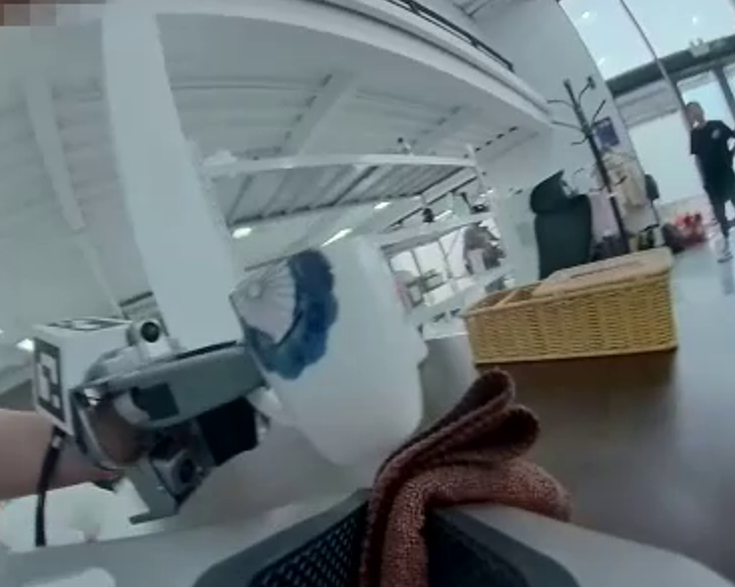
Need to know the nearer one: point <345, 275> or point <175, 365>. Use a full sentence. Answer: Of point <345, 275> and point <175, 365>, the one in front from the camera's view is point <345, 275>.
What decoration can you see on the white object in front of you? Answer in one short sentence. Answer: It has a blue and white fan-like design on its side.
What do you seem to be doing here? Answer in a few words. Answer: Wiping a mug with a cloth
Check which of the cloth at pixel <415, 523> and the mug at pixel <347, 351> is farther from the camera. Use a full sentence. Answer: Of the cloth at pixel <415, 523> and the mug at pixel <347, 351>, the one sitting further away is the mug.
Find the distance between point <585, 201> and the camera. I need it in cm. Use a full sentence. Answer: In this image, the depth of point <585, 201> is roughly 106.8cm.
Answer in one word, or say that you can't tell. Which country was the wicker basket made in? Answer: I can't tell that from the photo.
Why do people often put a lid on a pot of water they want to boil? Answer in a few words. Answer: To make it heat up faster
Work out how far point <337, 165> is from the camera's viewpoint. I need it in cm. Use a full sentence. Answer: From the lens, point <337, 165> is about 142.5cm away.
